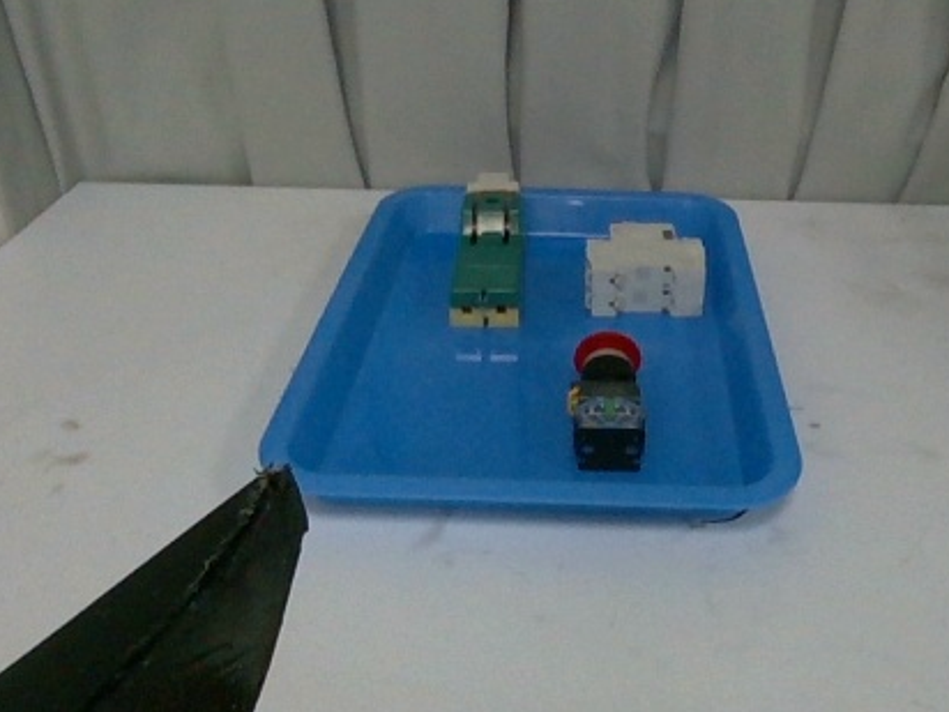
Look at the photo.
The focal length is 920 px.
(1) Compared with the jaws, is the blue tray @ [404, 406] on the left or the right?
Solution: left
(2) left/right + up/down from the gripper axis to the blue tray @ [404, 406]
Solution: left: 10.6 cm, down: 25.1 cm
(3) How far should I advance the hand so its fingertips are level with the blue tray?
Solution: 34.2 cm
